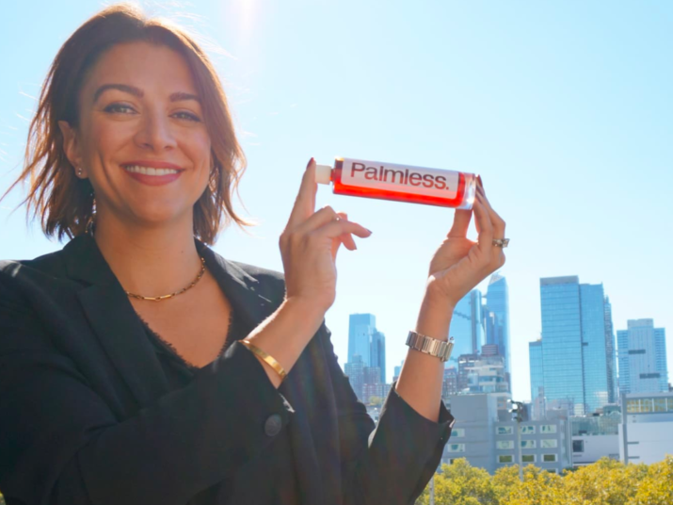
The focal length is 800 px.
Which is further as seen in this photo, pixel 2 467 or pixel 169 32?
pixel 169 32

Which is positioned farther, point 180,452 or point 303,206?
point 303,206

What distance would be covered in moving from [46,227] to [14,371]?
545 mm

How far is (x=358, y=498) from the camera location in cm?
148

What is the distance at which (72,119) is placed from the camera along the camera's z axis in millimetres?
1501

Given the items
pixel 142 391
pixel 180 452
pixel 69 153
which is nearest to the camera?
pixel 180 452

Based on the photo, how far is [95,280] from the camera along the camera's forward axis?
1403mm

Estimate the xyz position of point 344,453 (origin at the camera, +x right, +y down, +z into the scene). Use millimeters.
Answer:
(15, 378, 1513)

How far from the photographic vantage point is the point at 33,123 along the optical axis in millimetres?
1586

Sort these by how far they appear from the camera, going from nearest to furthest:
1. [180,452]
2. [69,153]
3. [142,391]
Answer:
[180,452] < [142,391] < [69,153]

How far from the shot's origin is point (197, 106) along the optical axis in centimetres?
147

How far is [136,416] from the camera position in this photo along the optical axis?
1.11 m

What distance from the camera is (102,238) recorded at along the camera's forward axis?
1.52 metres

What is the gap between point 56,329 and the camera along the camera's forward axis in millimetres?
1278

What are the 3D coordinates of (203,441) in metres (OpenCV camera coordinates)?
(-0.18, 0.25, 1.08)

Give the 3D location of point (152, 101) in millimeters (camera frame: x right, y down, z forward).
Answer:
(-319, -263, 1419)

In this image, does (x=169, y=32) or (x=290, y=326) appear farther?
(x=169, y=32)

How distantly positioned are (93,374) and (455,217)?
76 cm

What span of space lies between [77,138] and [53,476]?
0.67m

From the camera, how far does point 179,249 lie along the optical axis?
1.55m

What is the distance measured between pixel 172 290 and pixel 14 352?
0.38 metres

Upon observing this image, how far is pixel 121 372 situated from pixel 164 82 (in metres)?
0.52

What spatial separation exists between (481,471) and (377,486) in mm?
52327
